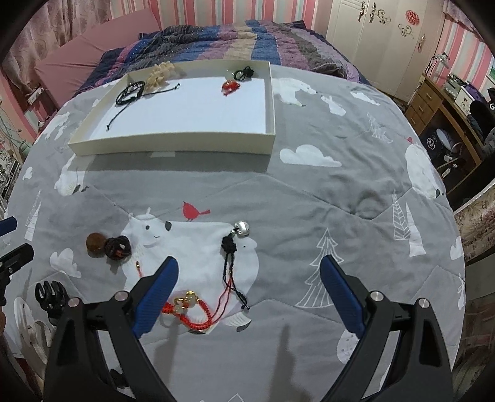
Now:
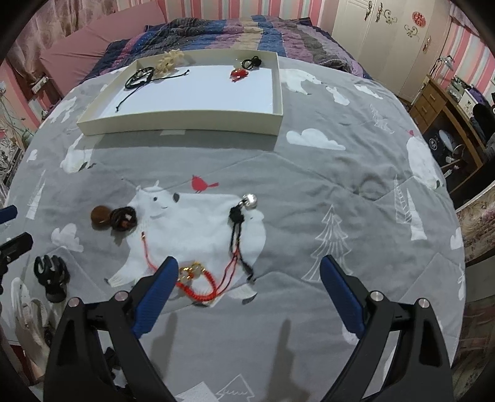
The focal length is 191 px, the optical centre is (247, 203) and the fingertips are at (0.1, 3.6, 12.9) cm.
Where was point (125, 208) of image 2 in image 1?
[119, 238]
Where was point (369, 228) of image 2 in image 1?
[365, 249]
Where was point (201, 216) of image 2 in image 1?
[193, 245]
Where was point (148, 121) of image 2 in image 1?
[138, 143]
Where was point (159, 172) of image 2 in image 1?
[151, 198]
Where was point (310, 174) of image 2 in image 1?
[304, 196]
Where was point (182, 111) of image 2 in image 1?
[170, 133]
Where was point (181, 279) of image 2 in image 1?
[176, 309]
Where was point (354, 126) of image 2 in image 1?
[351, 138]
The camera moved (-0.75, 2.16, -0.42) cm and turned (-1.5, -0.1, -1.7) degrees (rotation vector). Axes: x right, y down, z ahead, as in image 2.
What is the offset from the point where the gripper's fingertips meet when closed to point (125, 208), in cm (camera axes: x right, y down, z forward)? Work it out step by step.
In image 1: (119, 238)
Lens distortion: too large to triangulate
Depth ≈ 15.9 cm
Right of the camera ≈ -11.9 cm
Down from the camera ≈ 0.5 cm
Offset = (right, down, depth) - fingertips = (-11.9, 0.5, 15.9) - (0.1, 3.6, 12.9) = (-12.0, -3.1, 3.0) cm
Is that point where the fingertips would close? no
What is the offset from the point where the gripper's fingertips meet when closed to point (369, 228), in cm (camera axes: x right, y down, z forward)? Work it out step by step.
In image 1: (365, 249)
Lens distortion: too large to triangulate
Depth ≈ 18.0 cm
Right of the camera ≈ 13.5 cm
Down from the camera ≈ 2.8 cm
Offset = (right, down, depth) - fingertips = (13.5, 2.8, 18.0) - (0.1, 3.6, 12.9) = (13.4, -0.8, 5.1) cm
Is that point where the fingertips would close? no
